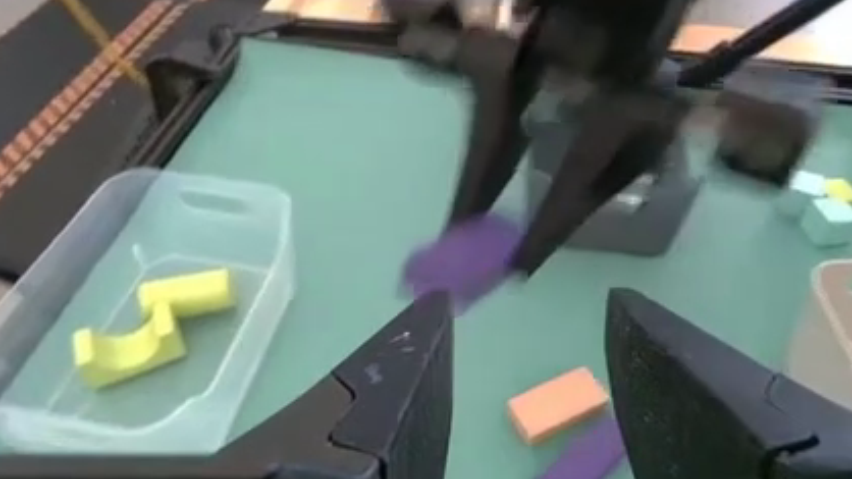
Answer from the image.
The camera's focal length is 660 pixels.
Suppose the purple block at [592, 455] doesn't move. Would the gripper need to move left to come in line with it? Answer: No
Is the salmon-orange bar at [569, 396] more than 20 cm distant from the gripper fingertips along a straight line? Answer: Yes
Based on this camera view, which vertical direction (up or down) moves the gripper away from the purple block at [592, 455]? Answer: up
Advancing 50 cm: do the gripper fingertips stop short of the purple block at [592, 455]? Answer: No
